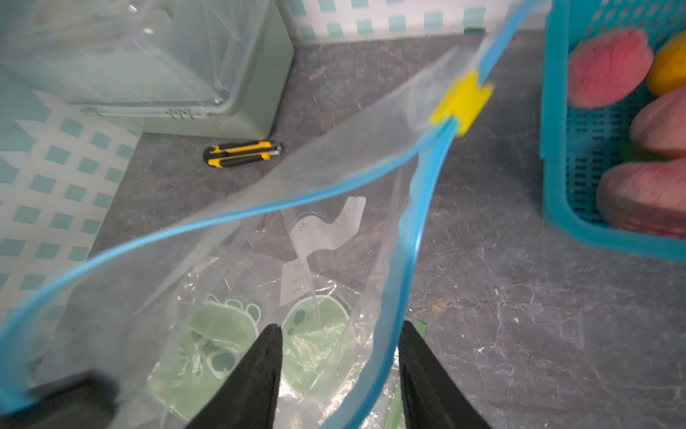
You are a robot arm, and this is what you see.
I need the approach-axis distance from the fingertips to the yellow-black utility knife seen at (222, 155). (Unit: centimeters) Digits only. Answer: 36.2
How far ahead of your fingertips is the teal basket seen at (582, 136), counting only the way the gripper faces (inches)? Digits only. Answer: 8.9
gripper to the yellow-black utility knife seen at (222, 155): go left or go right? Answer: left
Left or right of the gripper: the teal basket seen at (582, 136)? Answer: right
